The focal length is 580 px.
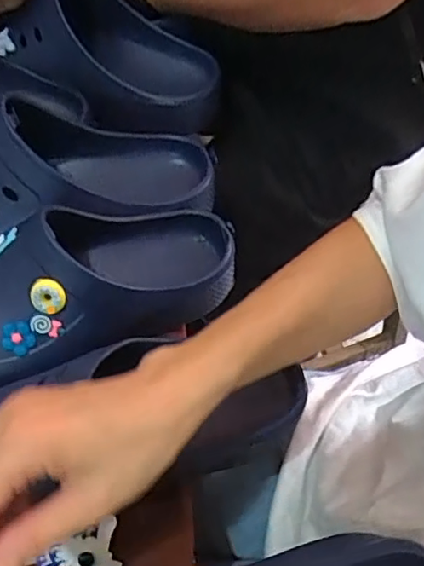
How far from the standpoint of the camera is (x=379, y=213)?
1.292ft

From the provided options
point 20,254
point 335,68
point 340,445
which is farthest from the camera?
point 335,68

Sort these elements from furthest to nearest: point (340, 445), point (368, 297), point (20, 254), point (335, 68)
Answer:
point (335, 68) → point (340, 445) → point (20, 254) → point (368, 297)

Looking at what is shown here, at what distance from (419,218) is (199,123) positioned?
31.7 centimetres

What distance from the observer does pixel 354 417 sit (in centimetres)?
49.9

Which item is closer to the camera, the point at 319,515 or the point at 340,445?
the point at 319,515

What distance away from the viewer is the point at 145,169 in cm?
54.1

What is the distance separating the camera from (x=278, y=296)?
13.69 inches

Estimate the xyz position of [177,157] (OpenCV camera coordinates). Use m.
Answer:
(-0.033, -0.105, 0.546)

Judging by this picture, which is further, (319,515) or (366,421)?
(366,421)

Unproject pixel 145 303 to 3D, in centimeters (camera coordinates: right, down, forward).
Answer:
(-5.1, 1.7, 44.0)

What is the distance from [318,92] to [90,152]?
230 mm

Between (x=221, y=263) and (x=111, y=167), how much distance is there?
152mm

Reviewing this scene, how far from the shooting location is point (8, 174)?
18.51 inches

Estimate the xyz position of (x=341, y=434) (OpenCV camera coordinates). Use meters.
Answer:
(0.111, 0.131, 0.491)

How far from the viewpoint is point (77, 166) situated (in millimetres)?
544

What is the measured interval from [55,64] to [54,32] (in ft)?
0.091

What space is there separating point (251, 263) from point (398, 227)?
1.021ft

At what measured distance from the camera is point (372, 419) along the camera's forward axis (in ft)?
1.633

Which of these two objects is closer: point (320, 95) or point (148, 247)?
point (148, 247)

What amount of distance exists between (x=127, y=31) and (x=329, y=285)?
0.409m

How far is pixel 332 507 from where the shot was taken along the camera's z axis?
1.407 ft

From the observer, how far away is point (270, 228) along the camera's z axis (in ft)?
2.178
